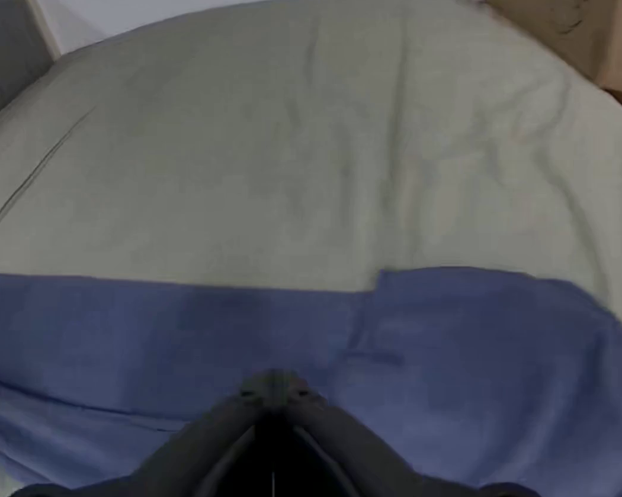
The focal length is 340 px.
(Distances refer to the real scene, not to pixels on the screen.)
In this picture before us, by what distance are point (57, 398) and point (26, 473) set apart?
6.2 centimetres

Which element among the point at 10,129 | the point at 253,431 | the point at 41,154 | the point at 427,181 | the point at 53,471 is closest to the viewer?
the point at 253,431

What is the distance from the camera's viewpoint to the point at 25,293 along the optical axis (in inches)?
9.33

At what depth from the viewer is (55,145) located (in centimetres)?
40.1

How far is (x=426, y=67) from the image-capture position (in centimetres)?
43.4

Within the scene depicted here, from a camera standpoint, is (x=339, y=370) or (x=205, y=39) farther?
(x=205, y=39)

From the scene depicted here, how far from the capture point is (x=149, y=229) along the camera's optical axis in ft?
0.90

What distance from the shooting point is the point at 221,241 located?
26.1cm

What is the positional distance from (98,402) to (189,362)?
2.84 inches

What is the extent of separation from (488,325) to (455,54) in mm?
475

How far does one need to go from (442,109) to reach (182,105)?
34.0cm

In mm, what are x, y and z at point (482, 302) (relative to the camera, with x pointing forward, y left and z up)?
(210, -117, -37)

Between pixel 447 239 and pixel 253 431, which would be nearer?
pixel 253 431

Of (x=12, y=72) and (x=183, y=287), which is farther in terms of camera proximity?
(x=12, y=72)

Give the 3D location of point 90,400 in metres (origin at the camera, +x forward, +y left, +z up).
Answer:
(0.180, 0.146, -0.106)

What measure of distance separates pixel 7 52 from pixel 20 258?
966 mm

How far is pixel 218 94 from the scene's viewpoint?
42.1 centimetres

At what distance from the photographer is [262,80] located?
1.427 feet

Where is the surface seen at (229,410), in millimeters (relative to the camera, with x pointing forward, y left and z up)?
(82, 21, -44)

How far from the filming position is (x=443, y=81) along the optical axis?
40.3 centimetres

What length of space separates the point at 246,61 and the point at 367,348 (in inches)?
19.24

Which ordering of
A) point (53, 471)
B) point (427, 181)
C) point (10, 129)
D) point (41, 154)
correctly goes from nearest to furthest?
point (53, 471) → point (427, 181) → point (41, 154) → point (10, 129)

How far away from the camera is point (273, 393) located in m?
0.09
